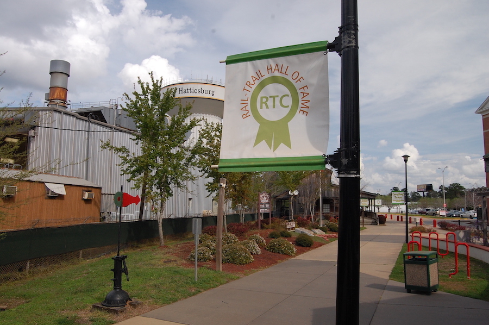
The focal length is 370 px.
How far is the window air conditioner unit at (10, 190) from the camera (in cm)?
885.2
